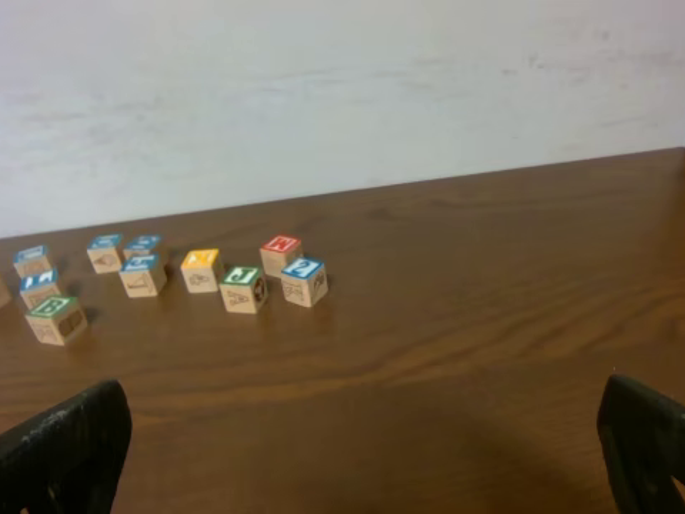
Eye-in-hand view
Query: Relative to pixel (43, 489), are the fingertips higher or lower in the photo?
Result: higher
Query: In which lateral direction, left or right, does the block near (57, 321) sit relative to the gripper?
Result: left
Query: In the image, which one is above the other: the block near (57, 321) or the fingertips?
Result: the block near (57, 321)
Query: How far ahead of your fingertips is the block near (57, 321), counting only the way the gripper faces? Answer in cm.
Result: 25.2 cm
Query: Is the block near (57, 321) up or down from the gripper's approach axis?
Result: down
